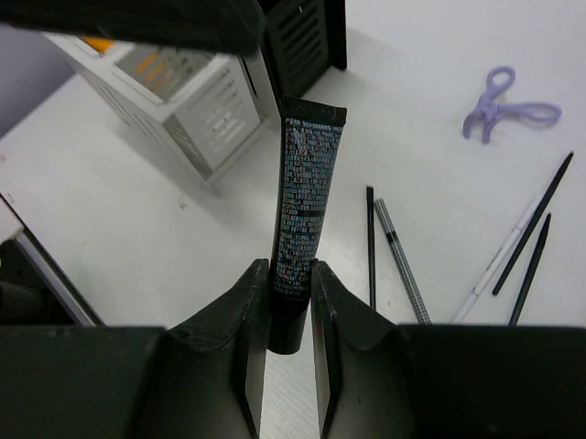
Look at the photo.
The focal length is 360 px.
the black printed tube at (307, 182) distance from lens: 0.131 m.
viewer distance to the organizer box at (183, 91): 0.274 m.
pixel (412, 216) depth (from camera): 0.340 m.
